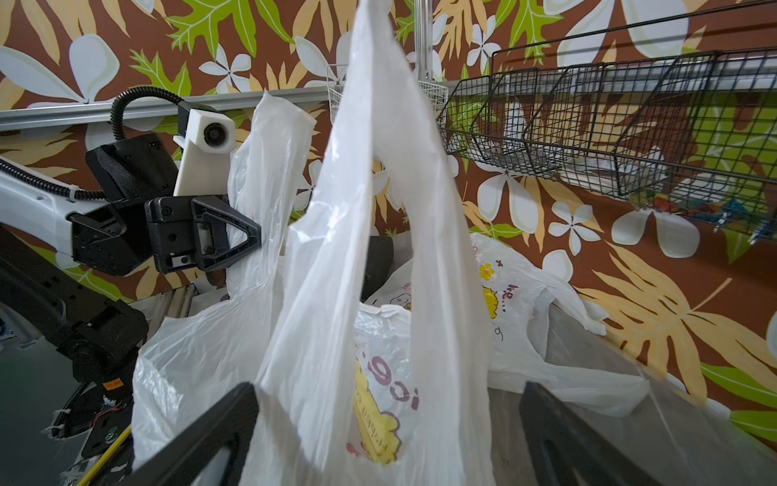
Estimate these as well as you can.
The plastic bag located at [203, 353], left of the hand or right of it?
left
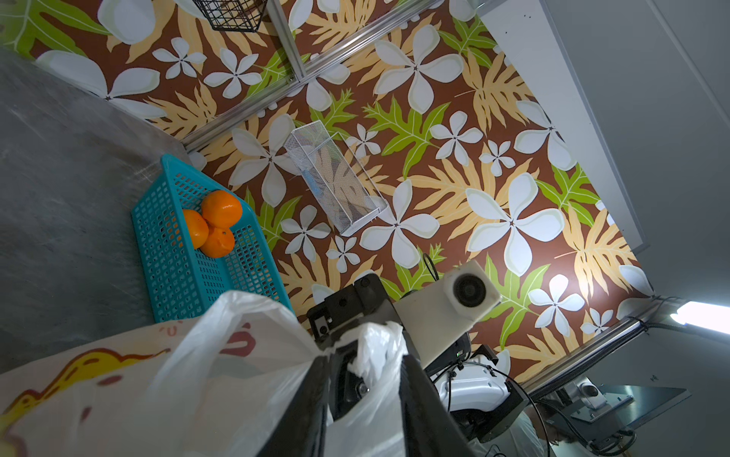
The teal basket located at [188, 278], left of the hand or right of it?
left
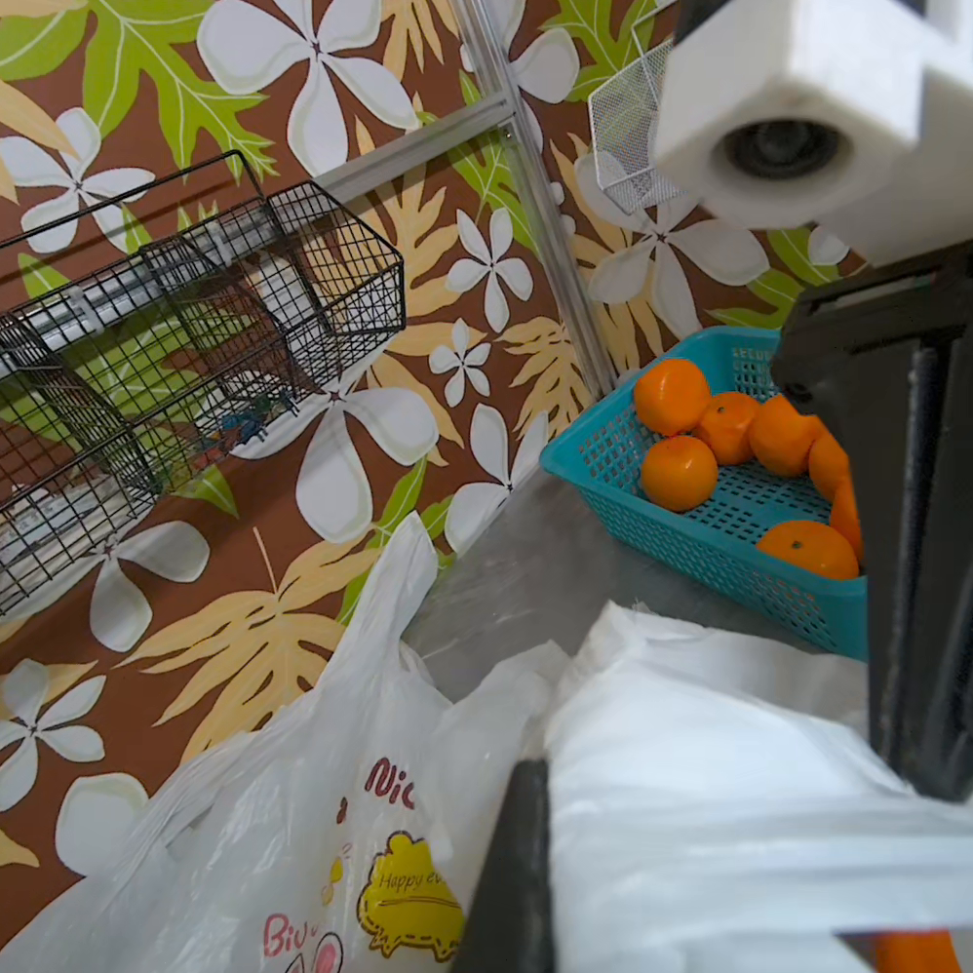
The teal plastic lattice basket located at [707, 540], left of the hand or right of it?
right
